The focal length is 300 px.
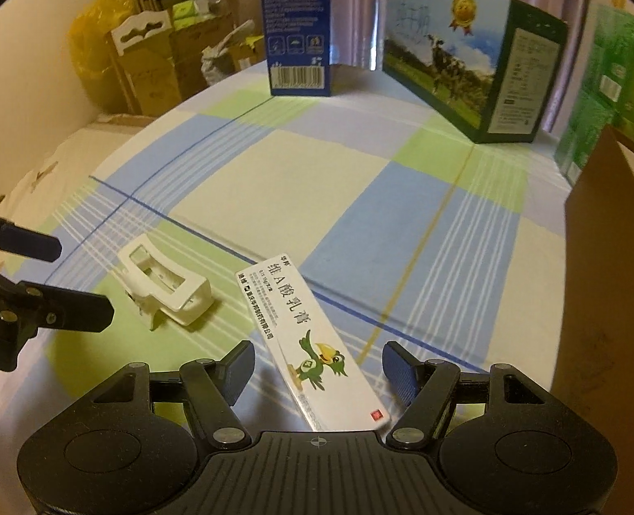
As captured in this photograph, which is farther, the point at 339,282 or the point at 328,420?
the point at 339,282

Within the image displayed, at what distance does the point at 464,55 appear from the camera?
28.5 centimetres

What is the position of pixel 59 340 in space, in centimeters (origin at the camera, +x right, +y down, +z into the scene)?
(-21.8, 6.6, 18.4)

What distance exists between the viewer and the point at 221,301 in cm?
20.9

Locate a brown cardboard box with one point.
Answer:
(605, 257)

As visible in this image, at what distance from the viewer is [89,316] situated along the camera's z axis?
0.109 m

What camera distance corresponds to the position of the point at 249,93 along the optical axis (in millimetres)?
429

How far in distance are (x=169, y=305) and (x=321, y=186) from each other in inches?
6.73

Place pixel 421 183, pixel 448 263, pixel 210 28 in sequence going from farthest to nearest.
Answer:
pixel 210 28 > pixel 421 183 > pixel 448 263

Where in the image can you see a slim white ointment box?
(311, 342)

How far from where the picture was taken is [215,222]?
0.842 feet

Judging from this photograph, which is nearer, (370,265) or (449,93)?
(370,265)

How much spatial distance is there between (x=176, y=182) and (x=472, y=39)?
14.88 inches

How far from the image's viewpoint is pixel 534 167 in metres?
0.311

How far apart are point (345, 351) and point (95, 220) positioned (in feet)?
0.971

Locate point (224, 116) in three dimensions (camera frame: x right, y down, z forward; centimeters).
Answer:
(-12.8, -19.8, 38.3)

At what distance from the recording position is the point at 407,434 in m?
0.056

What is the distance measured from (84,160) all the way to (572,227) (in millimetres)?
1383

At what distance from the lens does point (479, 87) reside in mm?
286
